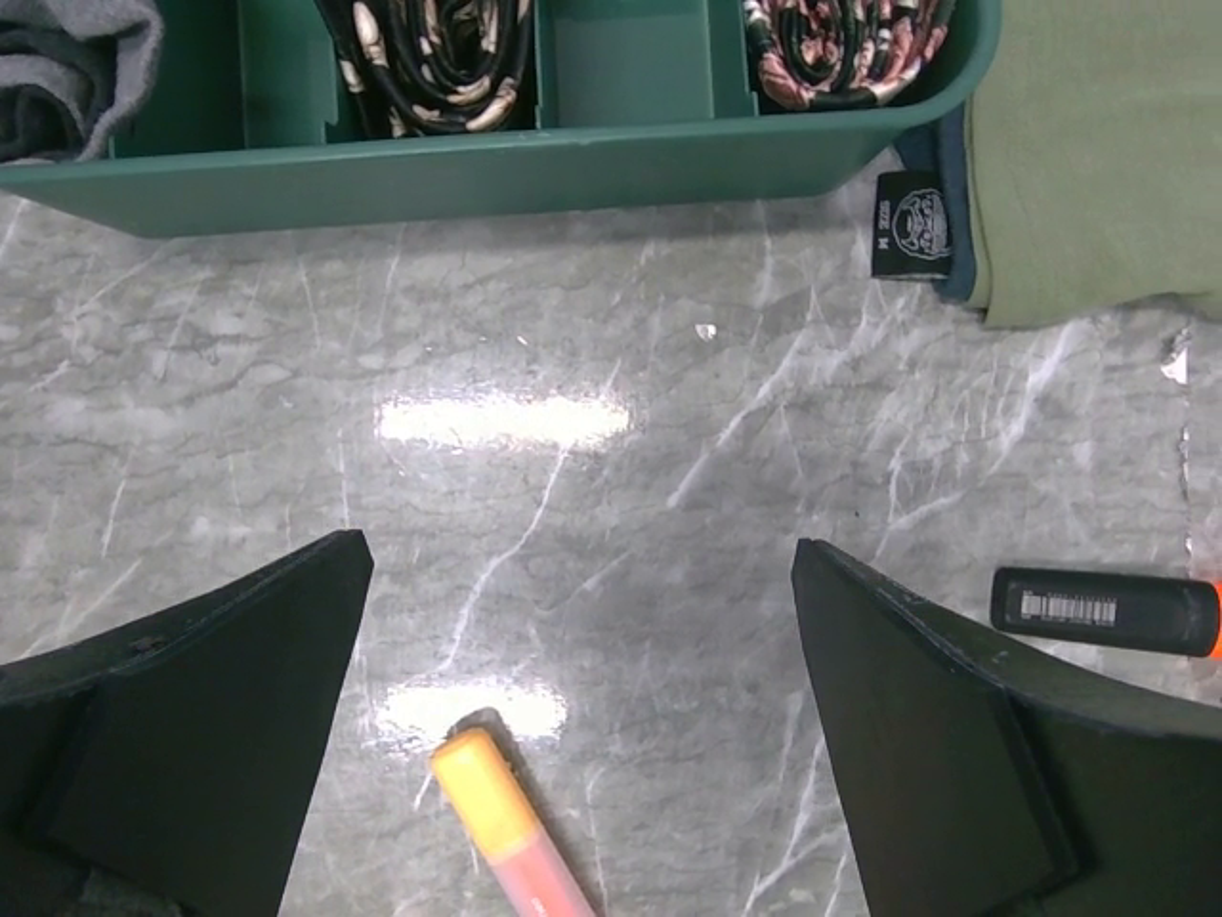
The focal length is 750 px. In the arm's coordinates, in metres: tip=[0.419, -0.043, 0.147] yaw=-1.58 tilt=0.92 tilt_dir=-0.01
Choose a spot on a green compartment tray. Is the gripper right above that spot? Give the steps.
Green compartment tray: pixel (684, 144)
Spot straight below the gripper: (594, 525)
Error right in the image ≈ 0.025 m
Error up in the image ≈ 0.107 m
Image right, in the arm's axes = (cos(yaw), sin(yaw)) = (cos(-1.58), sin(-1.58)) = (-0.009, -1.000)
Image up, in the arm's axes = (-sin(yaw), cos(yaw)) = (1.000, -0.009)
Move = error right * image right + error up * image up = 0.025 * (-0.009, -1.000) + 0.107 * (1.000, -0.009) = (0.107, -0.026) m
New position = tip + move = (0.419, -0.043) + (0.107, -0.026) = (0.526, -0.069) m
Distance to move = sqrt(0.107^2 + (-0.026)^2) = 0.110 m
Lined up (within 0.02 m)? 0.110 >= 0.02, so no
